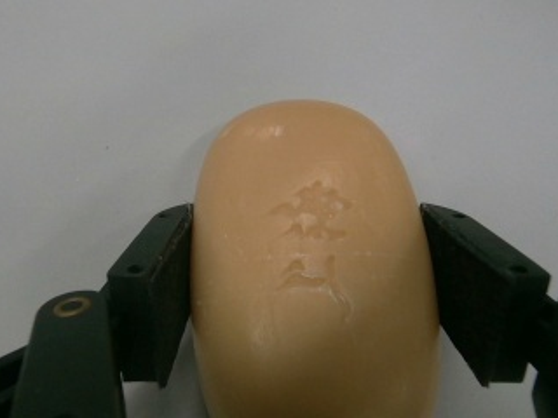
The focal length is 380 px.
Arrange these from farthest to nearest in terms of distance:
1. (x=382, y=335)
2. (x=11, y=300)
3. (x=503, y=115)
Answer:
1. (x=503, y=115)
2. (x=11, y=300)
3. (x=382, y=335)

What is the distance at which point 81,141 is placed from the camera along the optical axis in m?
0.12

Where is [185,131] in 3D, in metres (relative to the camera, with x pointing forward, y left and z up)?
(0.124, 0.031, 0.026)

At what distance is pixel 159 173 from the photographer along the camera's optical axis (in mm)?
118

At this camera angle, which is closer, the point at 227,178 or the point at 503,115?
the point at 227,178

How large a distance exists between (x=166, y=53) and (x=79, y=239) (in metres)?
0.07

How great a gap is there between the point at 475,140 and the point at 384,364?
3.47 inches

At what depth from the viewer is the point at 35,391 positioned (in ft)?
0.16

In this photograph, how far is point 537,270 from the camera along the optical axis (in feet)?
0.22

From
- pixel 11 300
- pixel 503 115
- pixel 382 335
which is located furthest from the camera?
pixel 503 115

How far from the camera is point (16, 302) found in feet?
0.34

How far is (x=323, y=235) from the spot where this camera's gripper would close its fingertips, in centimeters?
3.7

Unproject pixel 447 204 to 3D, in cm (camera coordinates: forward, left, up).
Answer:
(11.8, -5.2, 0.1)

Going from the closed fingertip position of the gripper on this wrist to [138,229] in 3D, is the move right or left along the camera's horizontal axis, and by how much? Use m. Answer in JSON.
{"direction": "left", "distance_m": 0.048}

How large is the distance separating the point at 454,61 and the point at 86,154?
0.432ft

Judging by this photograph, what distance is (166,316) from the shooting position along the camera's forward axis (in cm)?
7.2

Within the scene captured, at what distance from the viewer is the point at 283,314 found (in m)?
0.07

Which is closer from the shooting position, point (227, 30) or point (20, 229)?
point (20, 229)

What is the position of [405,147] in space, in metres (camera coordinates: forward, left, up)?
(0.125, -0.041, 0.020)

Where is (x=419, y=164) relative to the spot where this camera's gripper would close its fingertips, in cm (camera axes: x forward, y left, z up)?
(0.9, -3.9, 2.2)

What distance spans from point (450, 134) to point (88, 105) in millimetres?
122

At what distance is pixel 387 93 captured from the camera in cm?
13.2

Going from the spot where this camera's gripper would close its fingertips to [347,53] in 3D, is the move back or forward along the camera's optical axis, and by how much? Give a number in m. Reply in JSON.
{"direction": "forward", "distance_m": 0.024}

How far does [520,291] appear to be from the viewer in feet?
0.22

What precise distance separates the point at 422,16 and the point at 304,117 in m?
0.09

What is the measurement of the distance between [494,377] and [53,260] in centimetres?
11.2
